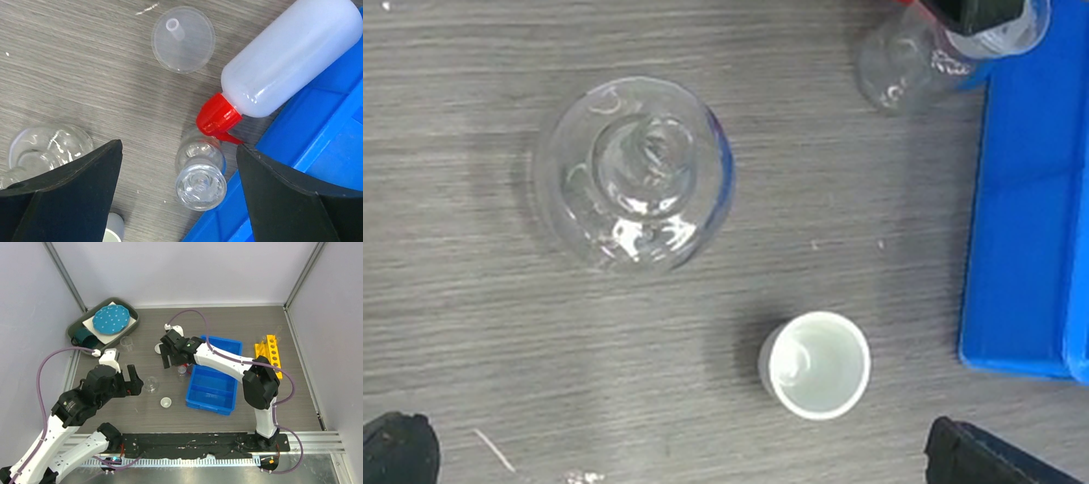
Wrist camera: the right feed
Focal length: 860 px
axial distance tip to the small white round dish located at [815, 364]: 14.3 centimeters.
the small white round dish located at [815, 364] left/right of gripper: Right.
